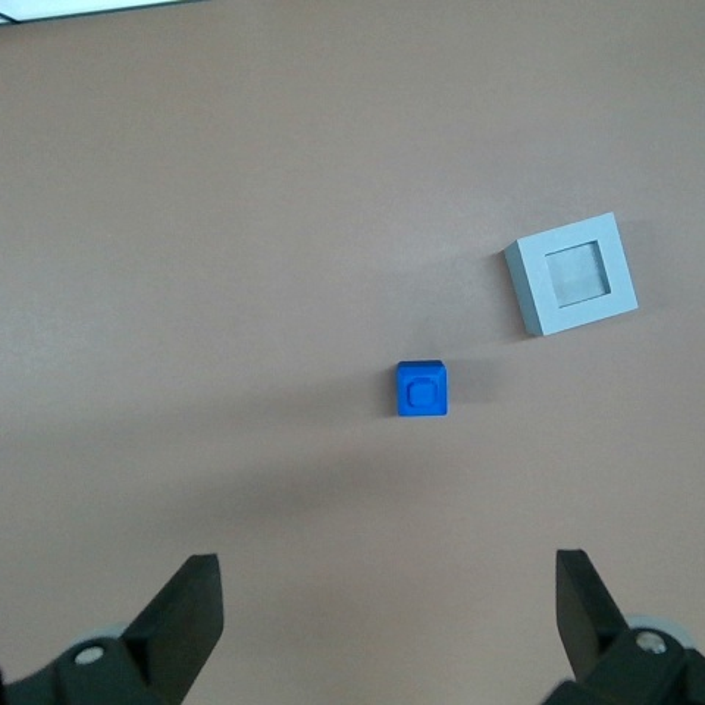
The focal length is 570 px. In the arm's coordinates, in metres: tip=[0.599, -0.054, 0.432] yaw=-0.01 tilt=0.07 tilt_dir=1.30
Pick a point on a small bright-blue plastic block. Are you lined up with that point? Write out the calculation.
Small bright-blue plastic block: pixel (420, 388)
Where the gripper would land: (414, 386)
Error right in the picture ≈ 0.005 m
Error up in the picture ≈ -0.002 m
Picture right, in the arm's axes = (cos(yaw), sin(yaw)) = (cos(-0.01), sin(-0.01)) = (1.000, -0.010)
Picture up, in the arm's axes = (-sin(yaw), cos(yaw)) = (0.010, 1.000)
Move = error right × picture right + error up × picture up = 0.005 × (1.000, -0.010) + (-0.002) × (0.010, 1.000) = (0.005, -0.002) m
Goal = tip + move = (0.599, -0.054) + (0.005, -0.002) = (0.604, -0.056) m
Length of the move = √(0.005² + (-0.002)²) = 0.005 m
Lined up (within 0.02 m)? 0.005 < 0.02, so yes
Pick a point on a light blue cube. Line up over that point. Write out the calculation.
Light blue cube: pixel (570, 273)
Where the gripper would land: (414, 386)
Error right in the picture ≈ 0.145 m
Error up in the picture ≈ 0.098 m
Picture right, in the arm's axes = (cos(yaw), sin(yaw)) = (cos(-0.01), sin(-0.01)) = (1.000, -0.010)
Picture up, in the arm's axes = (-sin(yaw), cos(yaw)) = (0.010, 1.000)
Move = error right × picture right + error up × picture up = 0.145 × (1.000, -0.010) + 0.098 × (0.010, 1.000) = (0.146, 0.097) m
Goal = tip + move = (0.599, -0.054) + (0.146, 0.097) = (0.745, 0.043) m
Length of the move = √(0.146² + 0.097²) = 0.175 m
Already lined up (within 0.02 m)? 0.175 ≥ 0.02, so no
